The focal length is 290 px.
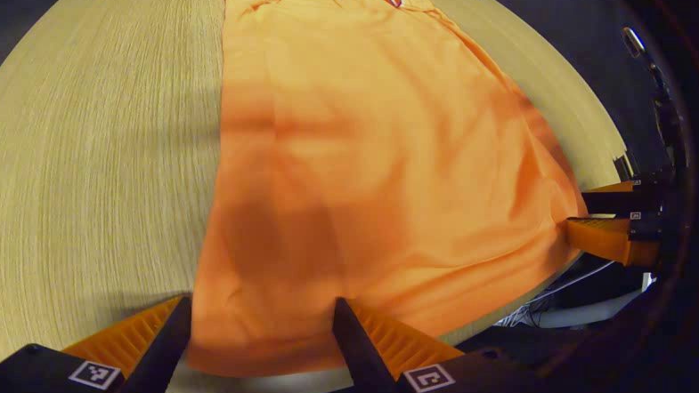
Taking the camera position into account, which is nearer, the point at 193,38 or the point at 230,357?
the point at 230,357

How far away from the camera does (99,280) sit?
11.8 centimetres

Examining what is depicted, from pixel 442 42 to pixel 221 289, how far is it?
33.7 cm

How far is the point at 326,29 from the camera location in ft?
0.742

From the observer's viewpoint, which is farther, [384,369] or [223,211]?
[223,211]

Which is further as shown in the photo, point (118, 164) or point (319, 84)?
point (319, 84)

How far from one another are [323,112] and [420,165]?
79 millimetres

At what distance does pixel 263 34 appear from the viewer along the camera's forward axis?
20.8cm

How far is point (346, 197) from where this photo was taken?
0.575 ft

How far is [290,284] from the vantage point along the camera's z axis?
0.484 feet

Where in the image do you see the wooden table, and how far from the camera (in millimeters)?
[77, 159], 133 millimeters

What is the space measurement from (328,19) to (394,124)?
5.91 inches

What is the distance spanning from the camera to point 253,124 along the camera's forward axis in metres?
0.175

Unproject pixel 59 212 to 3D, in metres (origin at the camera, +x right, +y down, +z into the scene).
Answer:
(-0.193, 0.015, 0.118)

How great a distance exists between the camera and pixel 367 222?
0.172 meters

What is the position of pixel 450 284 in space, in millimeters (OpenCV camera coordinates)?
(70, 64, 174)

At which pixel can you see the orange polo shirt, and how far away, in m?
(370, 150), 0.191 m

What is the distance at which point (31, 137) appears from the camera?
121 millimetres

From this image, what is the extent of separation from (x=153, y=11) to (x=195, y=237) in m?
0.309
